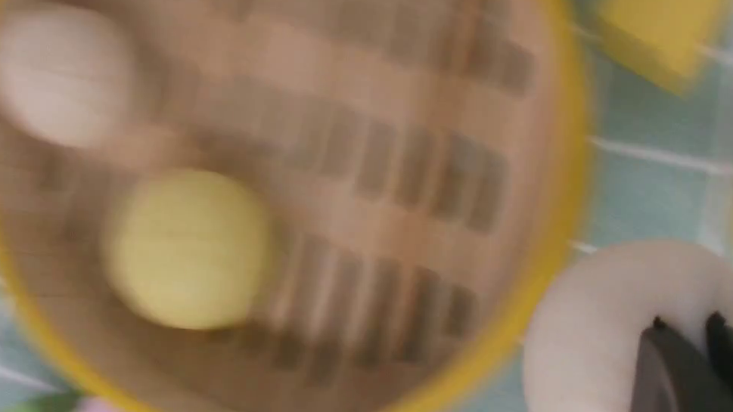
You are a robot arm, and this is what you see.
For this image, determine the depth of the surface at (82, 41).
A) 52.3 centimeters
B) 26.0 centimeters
B
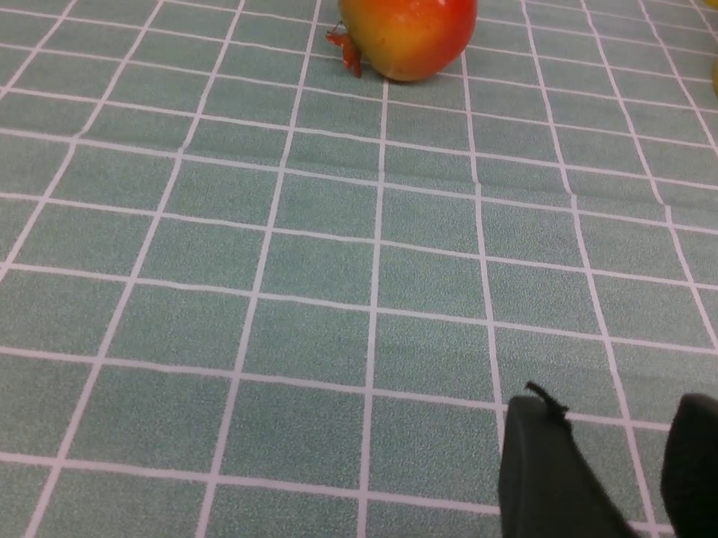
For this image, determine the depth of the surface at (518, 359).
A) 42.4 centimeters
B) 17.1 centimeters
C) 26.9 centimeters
C
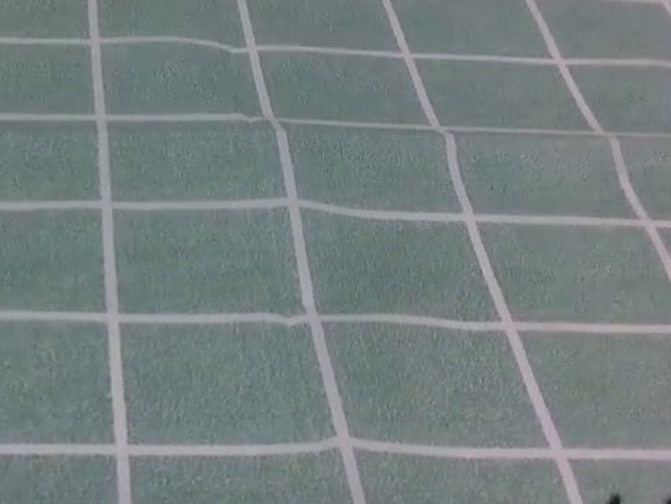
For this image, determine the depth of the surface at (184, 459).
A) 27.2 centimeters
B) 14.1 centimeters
A
